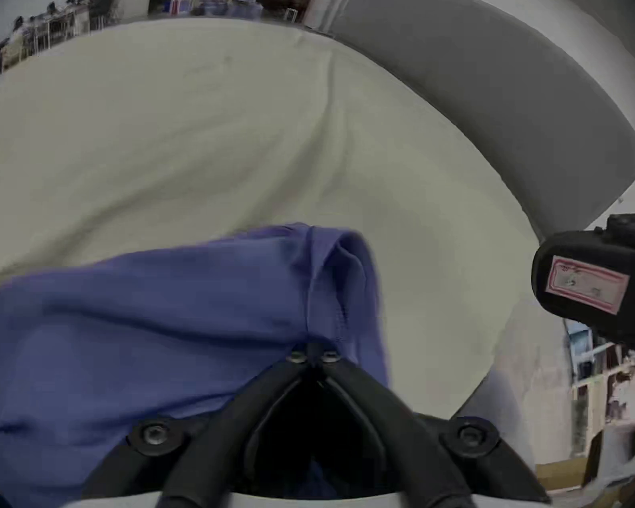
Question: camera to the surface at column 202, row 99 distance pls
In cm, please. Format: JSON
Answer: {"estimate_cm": 21.0}

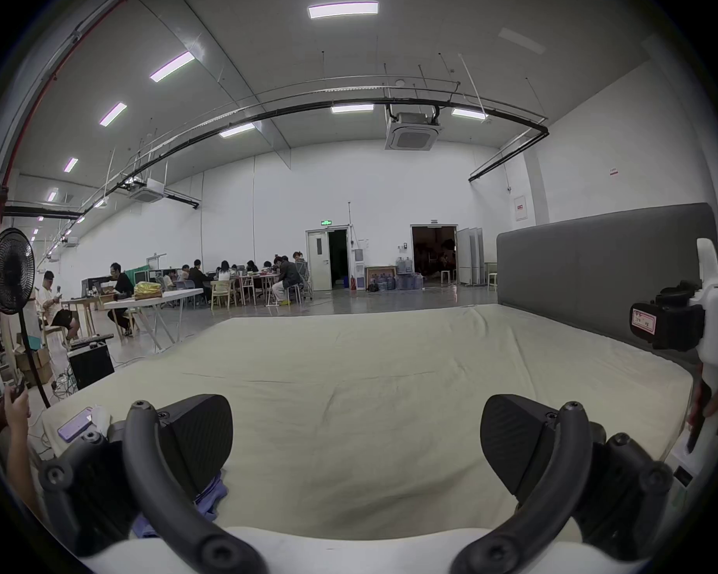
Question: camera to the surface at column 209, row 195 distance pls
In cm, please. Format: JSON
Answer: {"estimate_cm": 697.6}

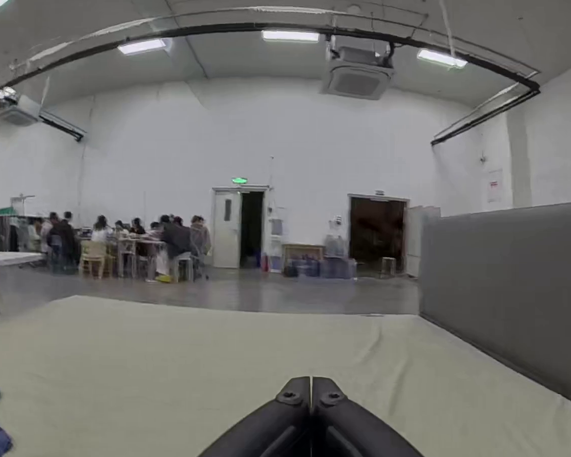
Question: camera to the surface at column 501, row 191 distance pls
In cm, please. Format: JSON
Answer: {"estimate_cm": 624.0}

